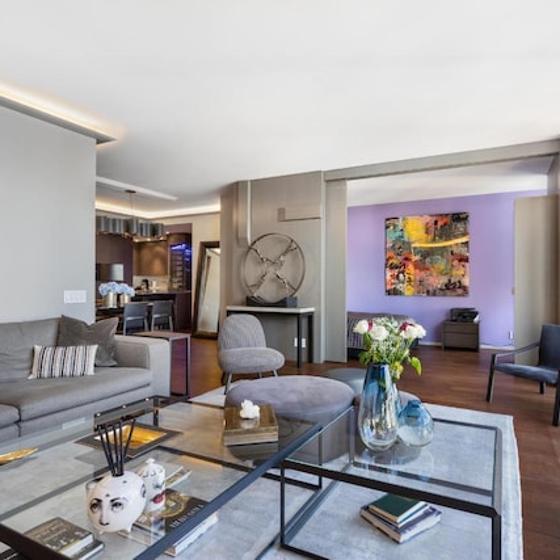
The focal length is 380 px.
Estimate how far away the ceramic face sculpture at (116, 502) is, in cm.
117.1
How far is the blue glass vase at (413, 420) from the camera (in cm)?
192.2
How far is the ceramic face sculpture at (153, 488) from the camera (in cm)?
136.9
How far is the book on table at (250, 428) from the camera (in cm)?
182.1
